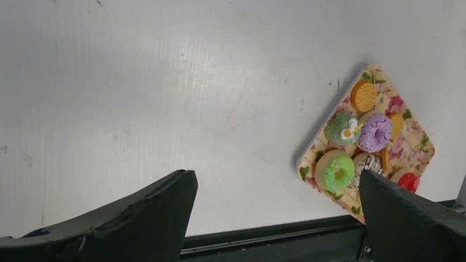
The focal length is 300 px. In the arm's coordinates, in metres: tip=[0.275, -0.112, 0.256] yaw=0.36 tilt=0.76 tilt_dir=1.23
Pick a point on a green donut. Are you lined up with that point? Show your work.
Green donut: at (338, 124)
Going straight down, the gripper lands at: (169, 99)
Offset right in the image ≈ 0.233 m
Offset up in the image ≈ -0.057 m
Image right, in the arm's axes = (cos(yaw), sin(yaw)) = (cos(0.36), sin(0.36)) = (0.936, 0.352)
Image up, in the arm's axes = (-sin(yaw), cos(yaw)) = (-0.352, 0.936)
Move = offset right · image right + offset up · image up = 0.233 · (0.936, 0.352) + (-0.057) · (-0.352, 0.936) = (0.238, 0.029) m
New position = tip + move = (0.275, -0.112) + (0.238, 0.029) = (0.513, -0.083) m
Length of the move = √(0.238² + 0.029²) = 0.240 m
Lined up (within 0.02 m)? 0.240 ≥ 0.02, so no
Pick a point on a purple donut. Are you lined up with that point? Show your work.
Purple donut: at (377, 130)
Going straight down, the gripper lands at: (169, 99)
Offset right in the image ≈ 0.309 m
Offset up in the image ≈ -0.075 m
Image right, in the arm's axes = (cos(yaw), sin(yaw)) = (cos(0.36), sin(0.36)) = (0.936, 0.352)
Image up, in the arm's axes = (-sin(yaw), cos(yaw)) = (-0.352, 0.936)
Move = offset right · image right + offset up · image up = 0.309 · (0.936, 0.352) + (-0.075) · (-0.352, 0.936) = (0.316, 0.039) m
New position = tip + move = (0.275, -0.112) + (0.316, 0.039) = (0.591, -0.073) m
Length of the move = √(0.316² + 0.039²) = 0.318 m
Lined up (within 0.02 m)? 0.318 ≥ 0.02, so no
